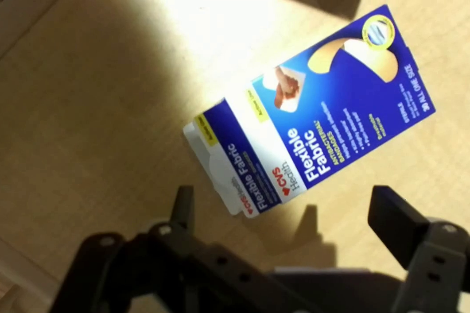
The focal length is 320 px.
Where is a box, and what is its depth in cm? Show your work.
Position in the image: (289, 129)
Endpoints: (208, 175), (413, 58)
Size in the image = sqrt((413 - 208)^2 + (175 - 58)^2) = 236 px
True size ≈ 13.5 cm
Depth = focal length * true size / size in the image = 320 * 13.5 / 236 = 18.3 cm
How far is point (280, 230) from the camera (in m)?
0.221
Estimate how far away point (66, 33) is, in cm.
18.8
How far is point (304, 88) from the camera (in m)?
0.179
